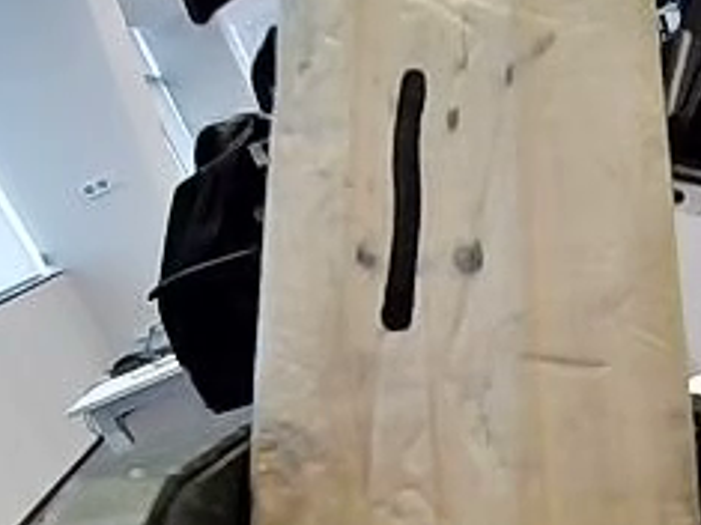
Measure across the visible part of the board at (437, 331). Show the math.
Actual span: about 3.8 cm
Edge pixels: (263, 331), (681, 331)
Span in the image = 681 - 263 = 418 px
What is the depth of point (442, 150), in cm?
8.6
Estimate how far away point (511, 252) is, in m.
0.08
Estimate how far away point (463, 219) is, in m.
0.09
